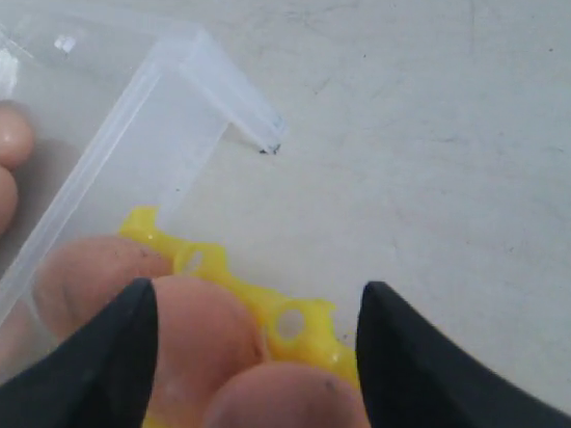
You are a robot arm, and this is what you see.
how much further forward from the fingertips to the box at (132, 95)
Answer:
4.4 inches.
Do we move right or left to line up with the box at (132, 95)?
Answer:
Left.
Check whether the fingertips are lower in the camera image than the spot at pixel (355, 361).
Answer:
No.
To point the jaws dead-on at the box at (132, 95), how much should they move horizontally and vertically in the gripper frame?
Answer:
Left by 2.1 inches, up by 1.2 inches.
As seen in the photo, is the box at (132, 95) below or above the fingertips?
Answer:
Above.
